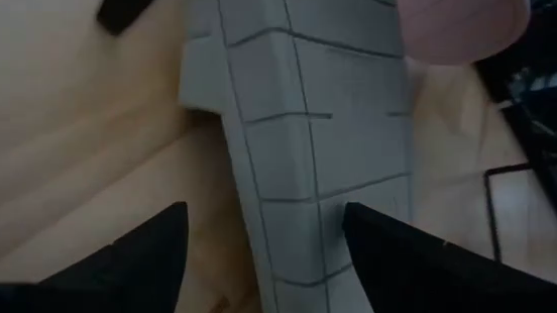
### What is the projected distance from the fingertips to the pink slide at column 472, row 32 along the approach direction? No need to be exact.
I'd say 19 cm.

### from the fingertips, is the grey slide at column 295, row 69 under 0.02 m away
No

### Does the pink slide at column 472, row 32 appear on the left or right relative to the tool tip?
Right, no doubt.

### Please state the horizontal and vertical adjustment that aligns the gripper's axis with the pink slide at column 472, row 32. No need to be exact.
It's 18 cm to the right and 7 cm up in the gripper's frame.

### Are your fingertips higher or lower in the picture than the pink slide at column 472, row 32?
The fingertips are lower in the picture.

